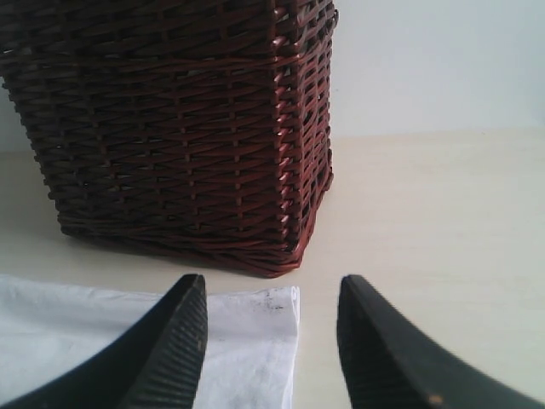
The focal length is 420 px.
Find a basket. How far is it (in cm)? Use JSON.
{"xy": [174, 115], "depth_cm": 35.0}
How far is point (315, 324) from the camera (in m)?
0.356
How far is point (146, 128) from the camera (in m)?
0.365
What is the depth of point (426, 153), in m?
0.619
